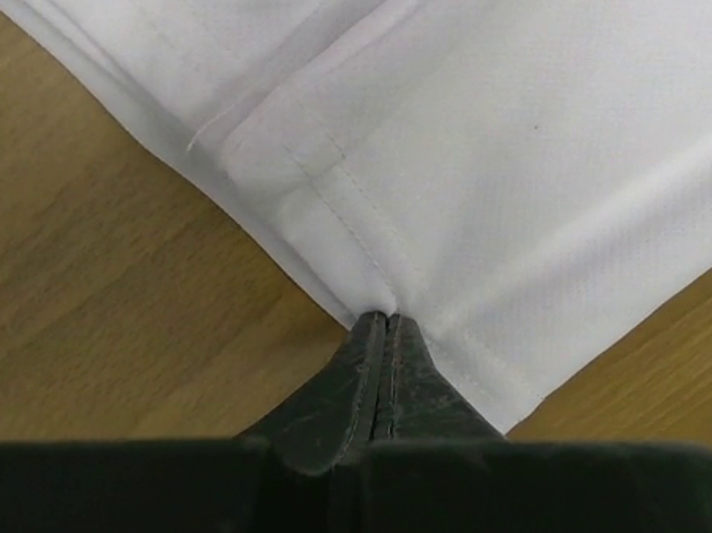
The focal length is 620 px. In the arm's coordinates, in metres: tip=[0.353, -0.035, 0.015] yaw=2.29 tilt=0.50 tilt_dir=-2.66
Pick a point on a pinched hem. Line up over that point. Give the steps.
Pinched hem: at (379, 300)
Spot straight below the gripper: (388, 321)
Gap right in the image ≈ -0.002 m
Gap up in the image ≈ 0.007 m
Image right, in the arm's axes = (cos(yaw), sin(yaw)) = (cos(2.29), sin(2.29)) = (-0.659, 0.752)
Image up, in the arm's axes = (-sin(yaw), cos(yaw)) = (-0.752, -0.659)
Move = gap right × image right + gap up × image up = -0.002 × (-0.659, 0.752) + 0.007 × (-0.752, -0.659) = (-0.004, -0.006) m
Goal = tip + move = (0.353, -0.035) + (-0.004, -0.006) = (0.349, -0.041) m
Length of the move = √((-0.004)² + (-0.006)²) = 0.007 m
Lined up already (within 0.02 m)? 0.007 < 0.02, so yes
